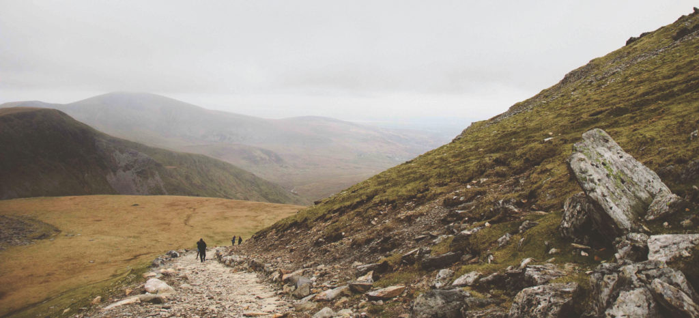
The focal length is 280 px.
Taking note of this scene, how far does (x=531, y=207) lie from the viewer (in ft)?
57.9

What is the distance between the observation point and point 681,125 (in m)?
19.5

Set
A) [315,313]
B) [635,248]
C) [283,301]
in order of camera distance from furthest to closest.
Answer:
[283,301], [315,313], [635,248]

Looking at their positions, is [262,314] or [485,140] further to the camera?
[485,140]

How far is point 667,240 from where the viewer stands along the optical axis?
764 centimetres

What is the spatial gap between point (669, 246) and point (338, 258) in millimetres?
20531

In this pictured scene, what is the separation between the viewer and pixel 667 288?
6.11 metres

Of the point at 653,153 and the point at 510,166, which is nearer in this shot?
the point at 653,153

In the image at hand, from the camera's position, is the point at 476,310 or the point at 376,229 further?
the point at 376,229

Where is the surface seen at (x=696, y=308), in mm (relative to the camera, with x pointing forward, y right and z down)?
(5906, 7265, 3122)

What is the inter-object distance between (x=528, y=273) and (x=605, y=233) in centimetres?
343

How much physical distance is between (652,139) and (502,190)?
10047mm

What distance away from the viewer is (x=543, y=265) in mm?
10148

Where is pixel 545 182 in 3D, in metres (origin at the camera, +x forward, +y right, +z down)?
(20.06, 13.95, 1.67)

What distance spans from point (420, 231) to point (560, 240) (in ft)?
38.2

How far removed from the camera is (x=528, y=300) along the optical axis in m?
8.34

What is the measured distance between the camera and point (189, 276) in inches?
1147

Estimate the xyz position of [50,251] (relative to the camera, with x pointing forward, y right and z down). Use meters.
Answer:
(76.19, -80.81, 24.97)

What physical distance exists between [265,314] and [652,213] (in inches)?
735

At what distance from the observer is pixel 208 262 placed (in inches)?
1640

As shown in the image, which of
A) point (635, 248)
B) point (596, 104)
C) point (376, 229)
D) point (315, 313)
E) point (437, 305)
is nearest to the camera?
point (635, 248)

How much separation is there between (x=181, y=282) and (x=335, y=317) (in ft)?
63.0

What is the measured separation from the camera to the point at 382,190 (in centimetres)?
4131
